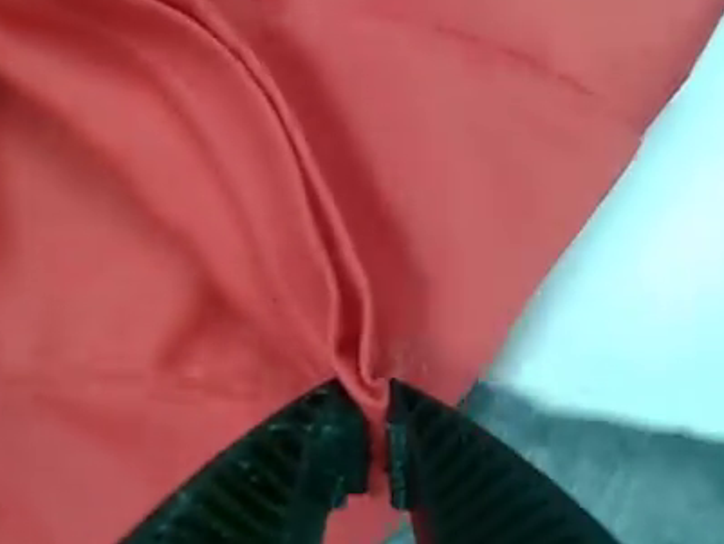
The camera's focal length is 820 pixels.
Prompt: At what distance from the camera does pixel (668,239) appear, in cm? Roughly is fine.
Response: That's 19 cm.

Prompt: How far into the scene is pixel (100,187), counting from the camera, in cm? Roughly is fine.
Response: Close to 18 cm.

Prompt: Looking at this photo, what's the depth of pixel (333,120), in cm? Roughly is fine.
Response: Roughly 17 cm.

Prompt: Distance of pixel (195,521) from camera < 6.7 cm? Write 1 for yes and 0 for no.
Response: 0

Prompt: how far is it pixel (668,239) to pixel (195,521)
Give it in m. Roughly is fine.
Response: It's about 0.13 m.

